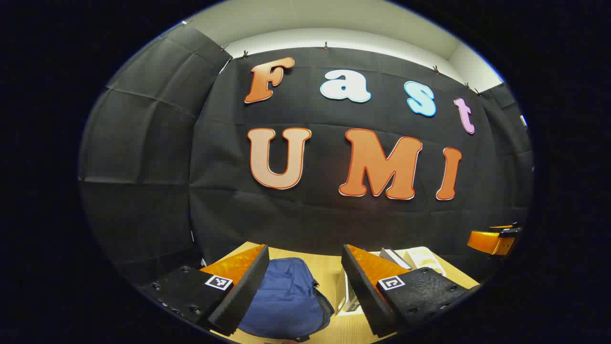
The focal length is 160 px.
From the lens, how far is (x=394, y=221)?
2.078 feet

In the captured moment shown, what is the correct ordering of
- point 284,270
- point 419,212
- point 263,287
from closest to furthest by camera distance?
point 263,287 < point 284,270 < point 419,212

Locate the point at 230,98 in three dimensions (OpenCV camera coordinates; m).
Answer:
(-0.407, -0.469, 0.669)

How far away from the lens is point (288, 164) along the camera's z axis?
67.2 centimetres

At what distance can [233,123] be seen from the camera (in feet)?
2.264

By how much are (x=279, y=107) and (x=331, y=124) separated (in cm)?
26.8

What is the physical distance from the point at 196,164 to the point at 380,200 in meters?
0.926

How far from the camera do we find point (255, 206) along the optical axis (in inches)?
28.62

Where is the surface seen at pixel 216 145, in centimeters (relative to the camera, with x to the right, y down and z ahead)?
(-44.5, -16.3, 66.2)

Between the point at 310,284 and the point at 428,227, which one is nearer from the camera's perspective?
the point at 310,284

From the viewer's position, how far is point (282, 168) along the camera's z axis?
2.244 feet

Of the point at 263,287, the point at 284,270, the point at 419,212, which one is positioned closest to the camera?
the point at 263,287

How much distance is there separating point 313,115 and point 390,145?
371mm

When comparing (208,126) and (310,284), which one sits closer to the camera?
(310,284)

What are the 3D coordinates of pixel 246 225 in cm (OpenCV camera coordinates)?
(-32.3, 31.7, 74.8)

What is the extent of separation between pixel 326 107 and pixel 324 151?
0.749 ft

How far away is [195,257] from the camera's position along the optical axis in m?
0.600

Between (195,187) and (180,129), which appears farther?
(195,187)

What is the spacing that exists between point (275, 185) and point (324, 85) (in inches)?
23.15

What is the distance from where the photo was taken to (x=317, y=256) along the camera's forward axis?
2.262 feet

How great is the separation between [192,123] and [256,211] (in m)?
0.645

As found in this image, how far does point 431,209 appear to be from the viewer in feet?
1.779

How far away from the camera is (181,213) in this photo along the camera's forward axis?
0.575 meters
